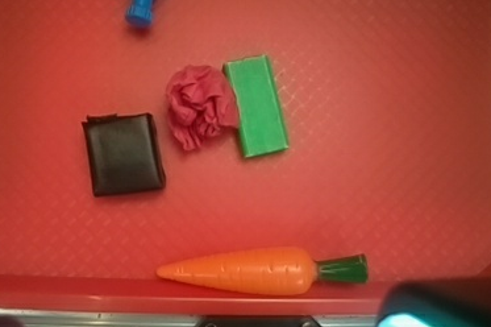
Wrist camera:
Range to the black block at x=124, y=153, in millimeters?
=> 258
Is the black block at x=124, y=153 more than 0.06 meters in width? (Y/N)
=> N
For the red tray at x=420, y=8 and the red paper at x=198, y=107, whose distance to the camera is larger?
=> red tray
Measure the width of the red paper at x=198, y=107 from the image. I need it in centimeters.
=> 4.0
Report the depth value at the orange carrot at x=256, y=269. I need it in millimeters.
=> 257
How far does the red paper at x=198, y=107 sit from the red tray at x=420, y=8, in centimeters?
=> 17.5
